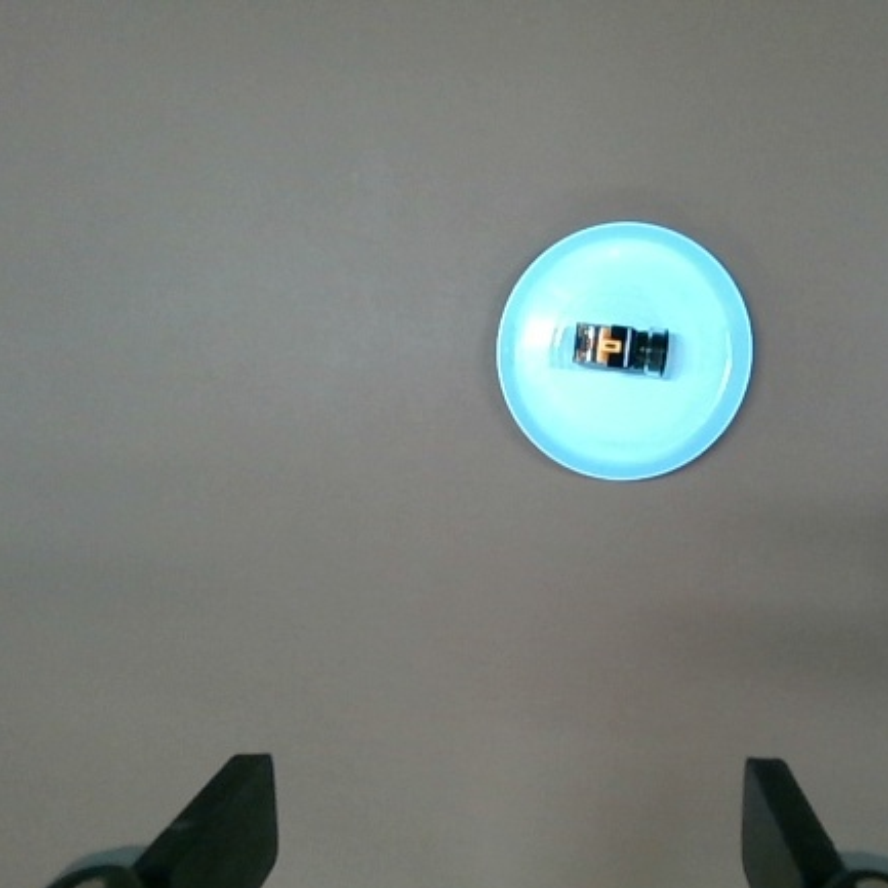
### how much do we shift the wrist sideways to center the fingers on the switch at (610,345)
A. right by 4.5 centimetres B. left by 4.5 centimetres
A

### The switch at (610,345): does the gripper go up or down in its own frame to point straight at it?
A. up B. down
A

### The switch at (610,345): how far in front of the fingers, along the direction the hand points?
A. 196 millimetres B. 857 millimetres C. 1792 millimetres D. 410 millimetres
D

